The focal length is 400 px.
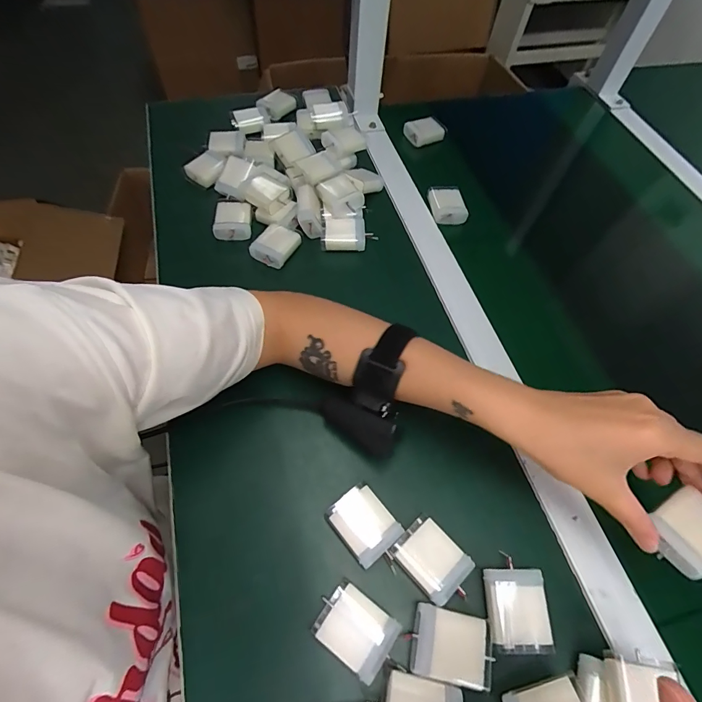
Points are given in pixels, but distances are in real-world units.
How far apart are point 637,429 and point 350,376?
0.195 metres

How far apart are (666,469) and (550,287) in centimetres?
223.0

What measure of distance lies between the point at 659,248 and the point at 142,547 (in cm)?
196.1

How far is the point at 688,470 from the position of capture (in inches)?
11.05

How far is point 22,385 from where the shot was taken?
177 millimetres

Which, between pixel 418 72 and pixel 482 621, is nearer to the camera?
pixel 482 621

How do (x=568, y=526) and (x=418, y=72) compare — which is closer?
(x=568, y=526)

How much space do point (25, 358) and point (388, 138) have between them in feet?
1.880

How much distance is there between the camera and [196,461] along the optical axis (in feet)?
1.091

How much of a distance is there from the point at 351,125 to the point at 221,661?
608mm

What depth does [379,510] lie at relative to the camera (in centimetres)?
31.3

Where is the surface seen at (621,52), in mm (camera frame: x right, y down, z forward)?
(433, -478, 633)

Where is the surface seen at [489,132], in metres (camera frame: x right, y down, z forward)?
(0.261, -0.414, 0.748)

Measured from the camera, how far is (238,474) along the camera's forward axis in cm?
33.5

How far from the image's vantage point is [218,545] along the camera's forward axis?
0.309 meters

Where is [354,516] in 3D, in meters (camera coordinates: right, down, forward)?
(0.003, 0.130, 0.309)

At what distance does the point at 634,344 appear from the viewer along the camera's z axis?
1.834m

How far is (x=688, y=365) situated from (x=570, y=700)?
1888 millimetres

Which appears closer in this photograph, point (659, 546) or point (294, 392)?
point (659, 546)

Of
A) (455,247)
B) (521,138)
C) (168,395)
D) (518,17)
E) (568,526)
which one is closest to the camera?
(168,395)

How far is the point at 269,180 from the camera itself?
0.492m

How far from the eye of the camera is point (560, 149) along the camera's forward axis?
2.605 ft

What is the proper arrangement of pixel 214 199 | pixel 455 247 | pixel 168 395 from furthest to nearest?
1. pixel 455 247
2. pixel 214 199
3. pixel 168 395
